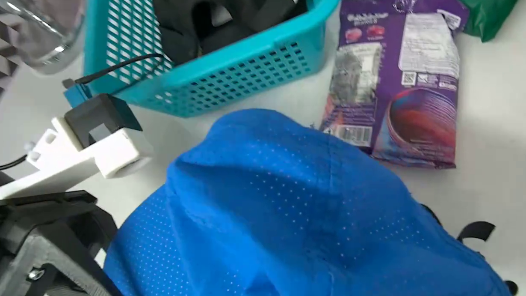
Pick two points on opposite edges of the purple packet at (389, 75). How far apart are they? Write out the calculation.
Actual size ~ 11.6 cm
Edge pixels: (334, 70), (457, 82)
Apparent size = sqrt((457 - 334)**2 + (82 - 70)**2) = 124 px
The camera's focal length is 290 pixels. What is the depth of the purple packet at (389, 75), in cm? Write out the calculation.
Depth = focal length * actual size / apparent size = 290 * 11.6 / 124 = 27.1 cm
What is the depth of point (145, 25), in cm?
36.8
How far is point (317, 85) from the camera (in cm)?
33.1
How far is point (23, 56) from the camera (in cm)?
49.5
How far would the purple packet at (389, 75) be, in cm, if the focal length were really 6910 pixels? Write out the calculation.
Depth = focal length * actual size / apparent size = 6910 * 11.6 / 124 = 646.4 cm
